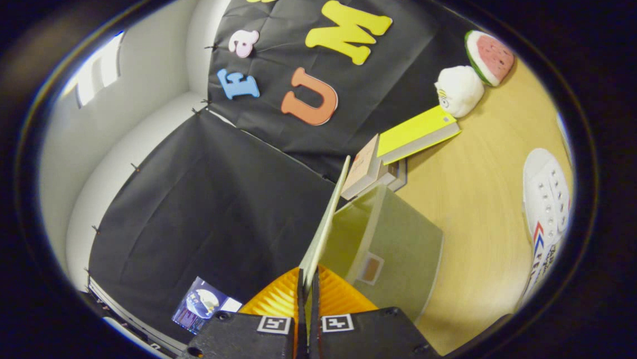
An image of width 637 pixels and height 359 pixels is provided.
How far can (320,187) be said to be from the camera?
113.8cm

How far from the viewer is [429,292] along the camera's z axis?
0.176m

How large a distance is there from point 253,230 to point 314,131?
74.2 cm

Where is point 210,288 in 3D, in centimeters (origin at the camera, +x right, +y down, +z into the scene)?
(-58.3, 66.8, 66.4)

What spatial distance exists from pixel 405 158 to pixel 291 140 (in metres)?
0.752

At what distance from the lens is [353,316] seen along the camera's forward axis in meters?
0.059

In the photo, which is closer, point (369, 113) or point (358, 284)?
point (358, 284)

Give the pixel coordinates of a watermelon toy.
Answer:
(490, 57)

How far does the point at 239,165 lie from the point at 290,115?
0.486 meters

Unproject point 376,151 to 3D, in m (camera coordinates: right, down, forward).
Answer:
(0.203, -0.114, 0.607)

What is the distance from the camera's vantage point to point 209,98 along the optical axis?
1.159 m

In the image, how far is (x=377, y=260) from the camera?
0.574ft

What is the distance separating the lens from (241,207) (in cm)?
97.6

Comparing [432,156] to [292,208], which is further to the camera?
[292,208]

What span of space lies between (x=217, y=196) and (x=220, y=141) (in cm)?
47.0

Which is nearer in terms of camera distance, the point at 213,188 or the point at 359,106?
the point at 359,106

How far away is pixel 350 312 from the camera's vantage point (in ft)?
0.226

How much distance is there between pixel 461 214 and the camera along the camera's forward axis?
0.787 feet

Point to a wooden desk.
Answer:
[476,209]

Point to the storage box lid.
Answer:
(328,219)

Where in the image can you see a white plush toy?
(459, 91)
